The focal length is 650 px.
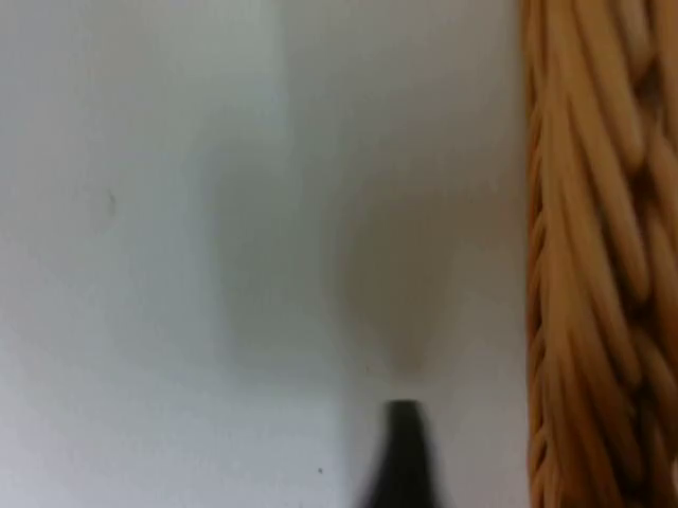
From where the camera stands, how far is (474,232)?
0.477 feet

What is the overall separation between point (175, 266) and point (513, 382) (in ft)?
0.269

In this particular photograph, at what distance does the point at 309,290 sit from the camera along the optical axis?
142mm

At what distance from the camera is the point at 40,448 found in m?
0.137

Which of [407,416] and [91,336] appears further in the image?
[91,336]

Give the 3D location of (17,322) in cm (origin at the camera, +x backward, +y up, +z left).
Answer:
(-13.2, -1.1, 6.5)

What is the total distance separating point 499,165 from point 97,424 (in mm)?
103

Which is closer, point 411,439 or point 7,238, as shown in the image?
point 411,439

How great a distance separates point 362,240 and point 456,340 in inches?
1.27

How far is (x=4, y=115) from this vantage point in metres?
0.124

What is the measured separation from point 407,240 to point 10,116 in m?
0.083

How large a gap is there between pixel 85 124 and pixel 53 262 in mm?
28

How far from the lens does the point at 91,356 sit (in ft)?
0.445

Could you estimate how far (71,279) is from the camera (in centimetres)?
13.2

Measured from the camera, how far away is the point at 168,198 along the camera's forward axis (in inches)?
5.22

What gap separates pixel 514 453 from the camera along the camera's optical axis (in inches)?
6.23

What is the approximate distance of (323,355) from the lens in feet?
0.478

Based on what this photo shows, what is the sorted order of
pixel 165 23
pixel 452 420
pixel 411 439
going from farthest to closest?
pixel 452 420
pixel 165 23
pixel 411 439

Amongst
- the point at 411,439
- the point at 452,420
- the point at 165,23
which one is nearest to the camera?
the point at 411,439

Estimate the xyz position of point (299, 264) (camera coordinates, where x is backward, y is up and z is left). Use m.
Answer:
(-0.141, 0.000, 0.010)

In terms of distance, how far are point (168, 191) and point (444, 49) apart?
0.212 feet

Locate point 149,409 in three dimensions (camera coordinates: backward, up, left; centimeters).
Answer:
(-14.0, -3.1, 4.1)
